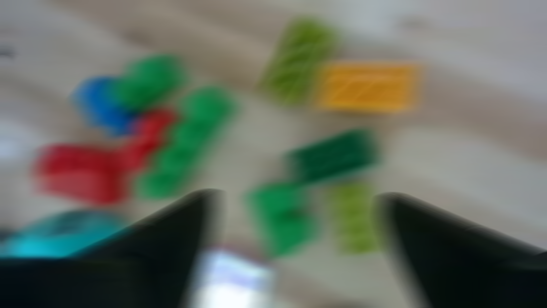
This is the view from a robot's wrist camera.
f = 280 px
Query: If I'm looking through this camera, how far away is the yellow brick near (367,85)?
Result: The scene depth at the yellow brick near (367,85) is 204 millimeters.
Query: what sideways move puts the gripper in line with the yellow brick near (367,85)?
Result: The lateral move that lines the hand up with the yellow brick near (367,85) is 58 millimeters right.
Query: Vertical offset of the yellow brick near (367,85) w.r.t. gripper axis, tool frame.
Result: The up/down move of the end effector in its own frame that lines it up with the yellow brick near (367,85) is 32 millimeters up.
